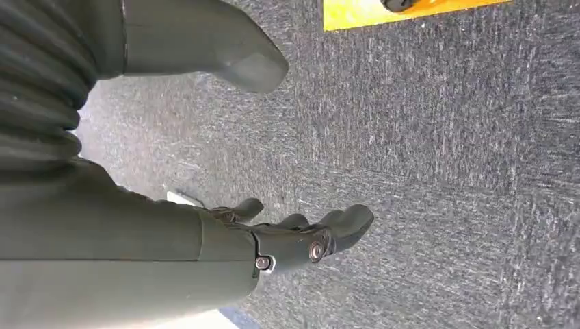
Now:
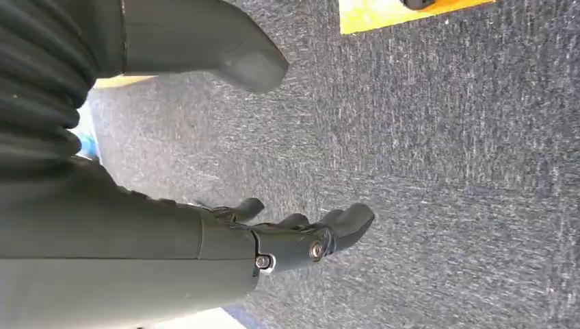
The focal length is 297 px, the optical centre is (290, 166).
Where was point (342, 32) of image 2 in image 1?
[325, 28]
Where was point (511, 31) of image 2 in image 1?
[480, 39]
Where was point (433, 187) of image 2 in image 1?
[405, 182]
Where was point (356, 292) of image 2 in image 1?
[330, 281]
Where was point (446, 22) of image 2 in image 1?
[423, 25]
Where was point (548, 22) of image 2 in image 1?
[512, 32]
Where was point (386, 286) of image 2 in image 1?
[359, 275]
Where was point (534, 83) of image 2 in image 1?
[498, 89]
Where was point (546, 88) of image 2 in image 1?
[508, 94]
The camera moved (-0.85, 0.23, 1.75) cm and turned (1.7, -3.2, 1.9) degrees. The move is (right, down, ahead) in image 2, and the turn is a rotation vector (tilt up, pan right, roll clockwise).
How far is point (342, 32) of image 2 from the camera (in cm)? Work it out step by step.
Same point in image 1: (325, 28)
Lens distortion: small
Without the rotation = (325, 28) rotated by (-1.7, 3.2, -1.9) degrees = (337, 36)
Disparity in x = 337 - 342 = -5 px, too small to triangulate
Depth by eye ≈ 66.3 cm
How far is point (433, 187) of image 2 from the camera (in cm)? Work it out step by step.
Same point in image 1: (405, 182)
Lens distortion: small
Without the rotation = (405, 182) rotated by (-1.7, 3.2, -1.9) degrees = (425, 187)
Disparity in x = 425 - 433 = -8 px, too small to triangulate
Depth by eye ≈ 59.5 cm
